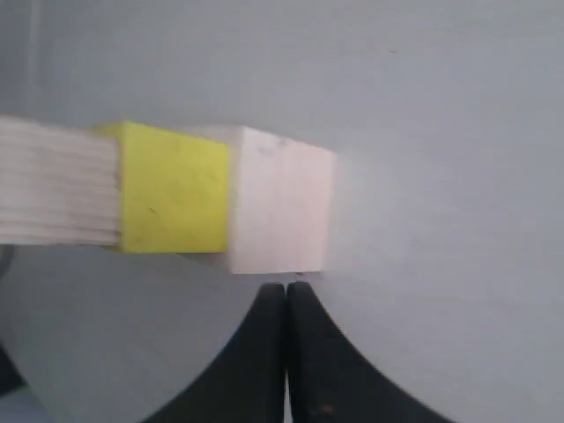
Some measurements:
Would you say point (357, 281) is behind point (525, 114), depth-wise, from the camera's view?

yes

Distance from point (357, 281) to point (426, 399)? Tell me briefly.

Looks like 7.5 cm.

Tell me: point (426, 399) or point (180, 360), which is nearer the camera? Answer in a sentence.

Point (426, 399) is closest.

